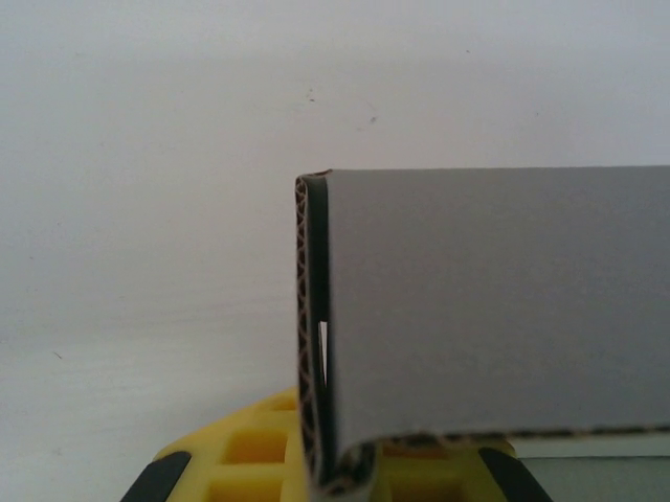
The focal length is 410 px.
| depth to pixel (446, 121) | 24.3 centimeters. |
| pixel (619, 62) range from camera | 29.2 centimeters. |
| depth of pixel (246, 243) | 19.7 centimeters. |
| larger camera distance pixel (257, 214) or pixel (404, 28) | Pixel (404, 28). |
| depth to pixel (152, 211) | 19.0 centimeters. |
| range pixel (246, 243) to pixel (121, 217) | 5.7 centimeters. |
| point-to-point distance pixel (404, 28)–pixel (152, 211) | 18.6 centimeters. |
